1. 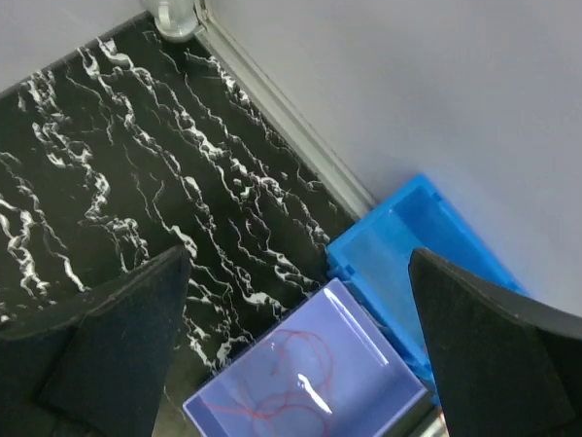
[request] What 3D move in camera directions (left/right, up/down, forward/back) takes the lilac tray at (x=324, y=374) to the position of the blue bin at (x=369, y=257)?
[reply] Right 6.8 centimetres, up 14.8 centimetres, forward 4.6 centimetres.
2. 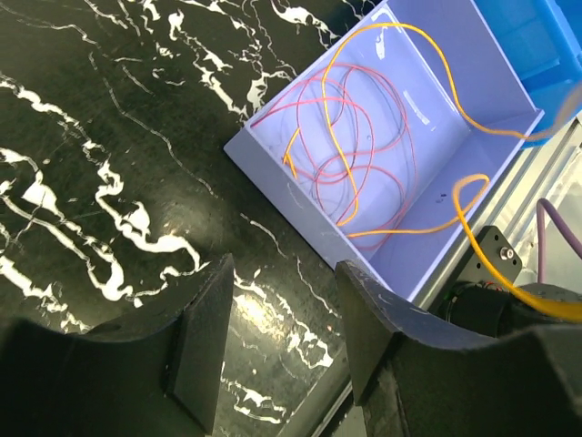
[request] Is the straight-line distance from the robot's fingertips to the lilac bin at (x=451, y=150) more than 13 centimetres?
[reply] Yes.
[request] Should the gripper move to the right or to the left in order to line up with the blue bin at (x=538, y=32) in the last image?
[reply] Right.
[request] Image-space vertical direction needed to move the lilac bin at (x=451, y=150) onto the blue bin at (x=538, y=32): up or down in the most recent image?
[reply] Up.
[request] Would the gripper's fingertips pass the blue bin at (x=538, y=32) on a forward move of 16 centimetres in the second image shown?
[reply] No.
